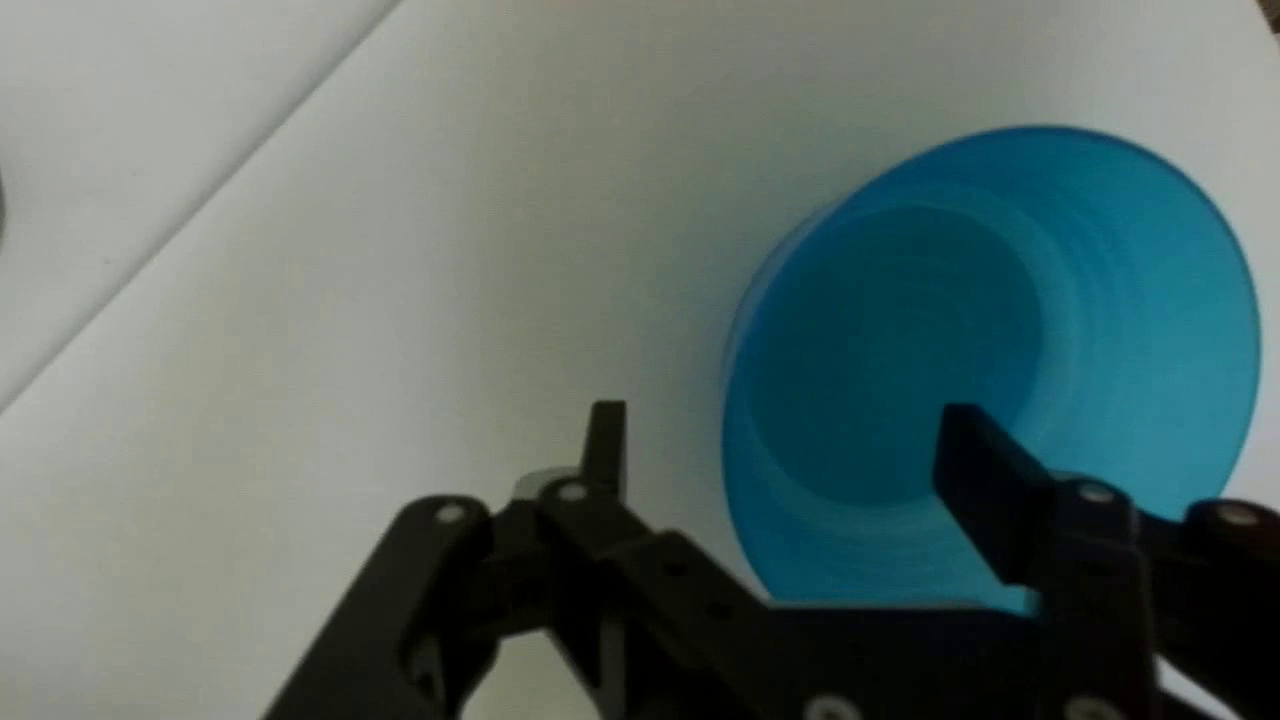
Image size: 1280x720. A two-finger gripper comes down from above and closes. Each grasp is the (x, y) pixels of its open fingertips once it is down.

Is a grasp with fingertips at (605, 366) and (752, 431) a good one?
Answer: No

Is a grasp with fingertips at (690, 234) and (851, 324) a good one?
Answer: Yes

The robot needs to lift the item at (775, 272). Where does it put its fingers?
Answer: [[721, 252], [816, 311]]

